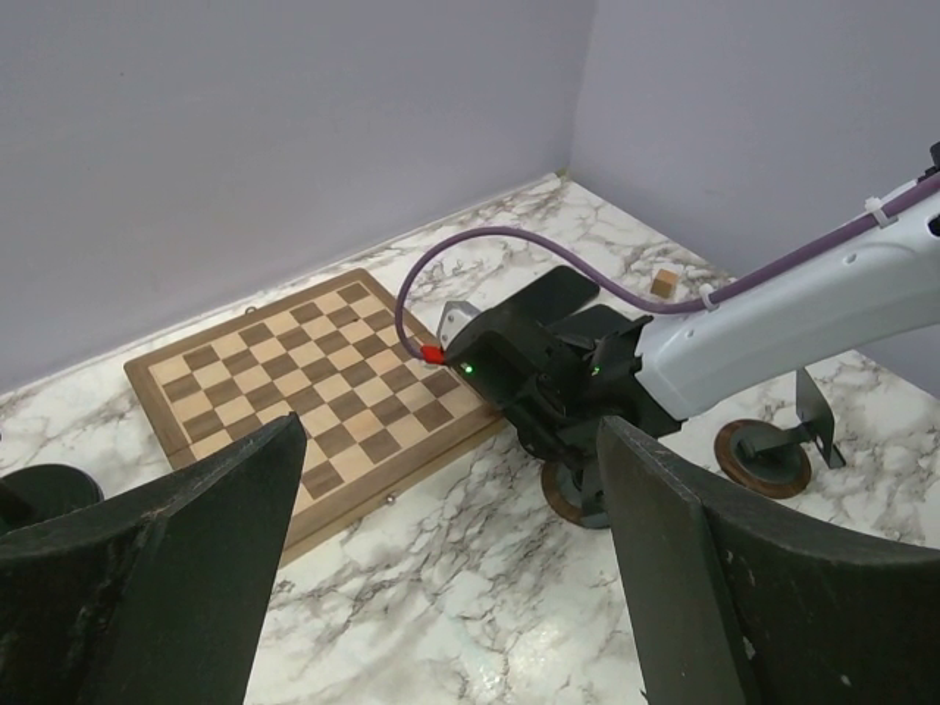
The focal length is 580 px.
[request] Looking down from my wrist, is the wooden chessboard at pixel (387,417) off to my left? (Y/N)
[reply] Y
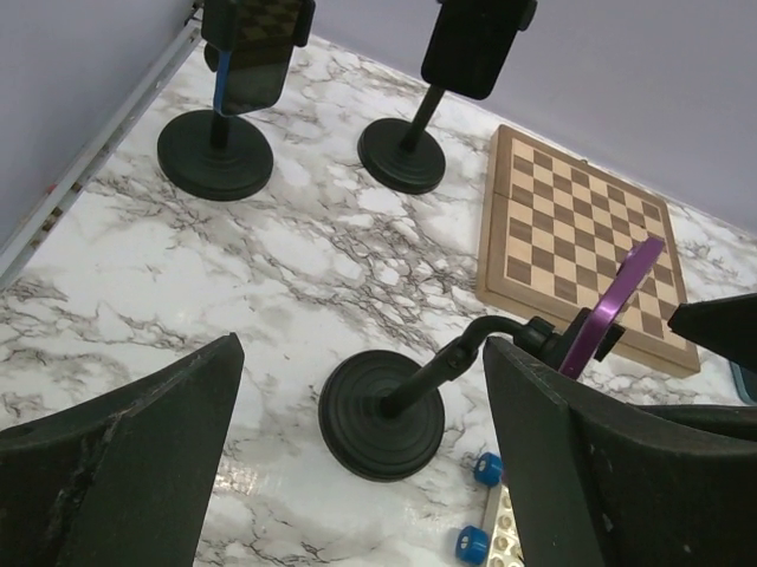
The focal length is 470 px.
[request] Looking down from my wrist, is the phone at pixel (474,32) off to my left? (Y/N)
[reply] N
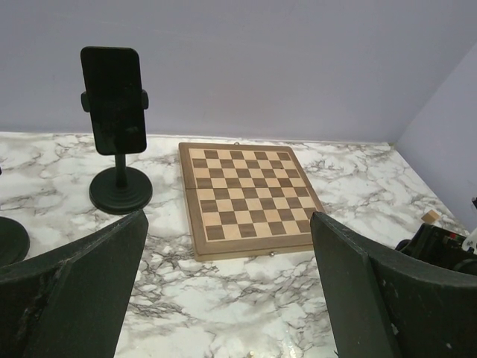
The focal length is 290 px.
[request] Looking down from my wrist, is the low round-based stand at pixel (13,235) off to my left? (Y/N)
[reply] Y
